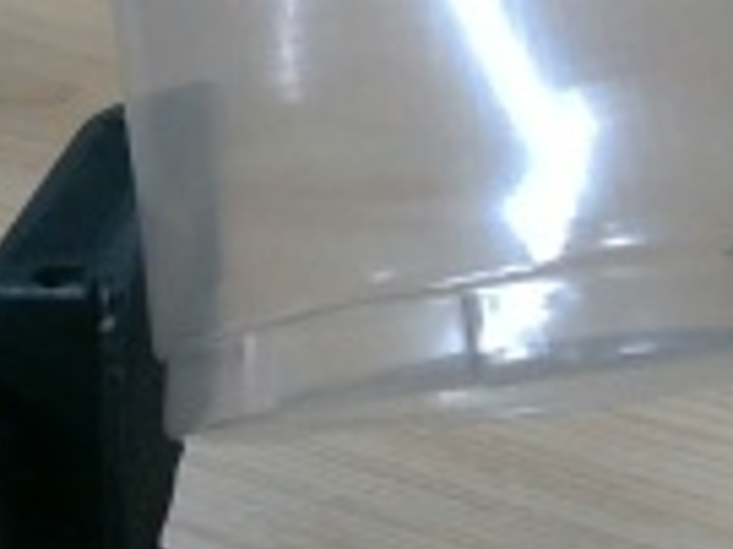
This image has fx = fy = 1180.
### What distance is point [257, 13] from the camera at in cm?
7.2 centimeters.

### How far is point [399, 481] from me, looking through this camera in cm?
21.9 centimeters.

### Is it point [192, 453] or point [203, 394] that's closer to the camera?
Point [203, 394].

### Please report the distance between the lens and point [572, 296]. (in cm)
6.7 centimeters.

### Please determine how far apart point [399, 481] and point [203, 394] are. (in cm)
14.7 centimeters.

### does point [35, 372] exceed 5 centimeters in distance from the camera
Yes.

